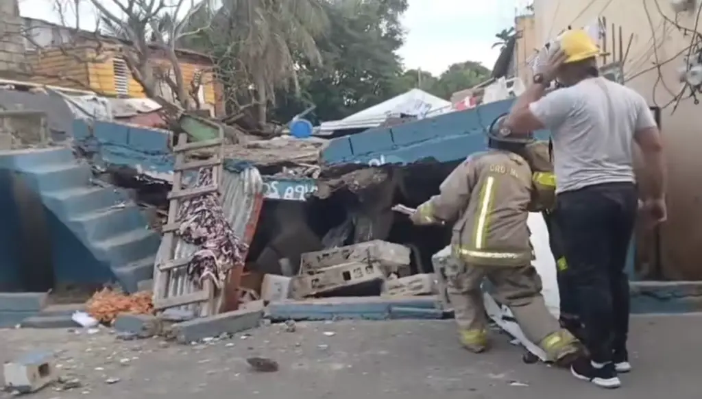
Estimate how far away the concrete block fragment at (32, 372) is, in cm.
423.8
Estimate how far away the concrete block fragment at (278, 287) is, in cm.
650.8
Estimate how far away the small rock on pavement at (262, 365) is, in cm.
451.2
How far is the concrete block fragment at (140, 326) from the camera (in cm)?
546.9
